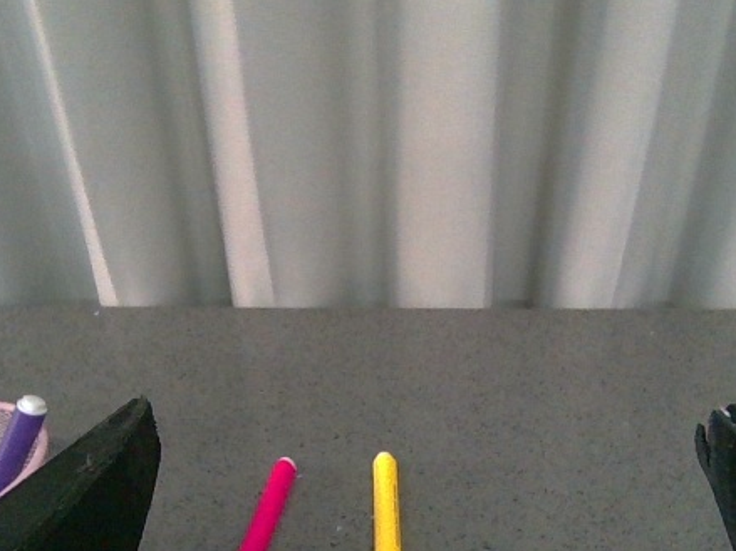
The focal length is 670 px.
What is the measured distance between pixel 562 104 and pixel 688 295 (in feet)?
0.84

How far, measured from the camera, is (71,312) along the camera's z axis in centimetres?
64.8

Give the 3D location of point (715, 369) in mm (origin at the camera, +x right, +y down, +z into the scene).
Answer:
(291, 79, 558)

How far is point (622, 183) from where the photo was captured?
1.911 ft

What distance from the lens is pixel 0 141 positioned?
61.2 centimetres

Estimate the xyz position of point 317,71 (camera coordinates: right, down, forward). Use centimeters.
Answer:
(-4.2, -17.0, 55.2)

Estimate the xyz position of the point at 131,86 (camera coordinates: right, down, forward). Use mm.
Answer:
(-201, -161, 565)

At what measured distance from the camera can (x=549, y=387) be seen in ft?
1.77

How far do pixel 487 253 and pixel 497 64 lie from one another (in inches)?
6.88

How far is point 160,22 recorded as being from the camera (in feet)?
1.84

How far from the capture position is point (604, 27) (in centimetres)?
53.0

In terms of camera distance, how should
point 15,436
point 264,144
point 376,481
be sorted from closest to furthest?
point 15,436 → point 376,481 → point 264,144

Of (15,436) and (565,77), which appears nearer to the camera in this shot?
(15,436)

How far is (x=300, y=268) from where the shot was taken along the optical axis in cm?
63.8

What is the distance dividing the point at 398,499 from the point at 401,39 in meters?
0.35

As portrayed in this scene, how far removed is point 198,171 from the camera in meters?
0.63

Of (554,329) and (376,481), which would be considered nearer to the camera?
(376,481)

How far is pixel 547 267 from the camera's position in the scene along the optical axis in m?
0.66

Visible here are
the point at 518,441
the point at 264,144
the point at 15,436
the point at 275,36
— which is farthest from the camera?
the point at 264,144

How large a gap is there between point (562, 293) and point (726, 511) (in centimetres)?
58.3

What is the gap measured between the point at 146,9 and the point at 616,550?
1.744 feet

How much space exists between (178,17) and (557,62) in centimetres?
32.3

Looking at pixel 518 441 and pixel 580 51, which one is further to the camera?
pixel 580 51
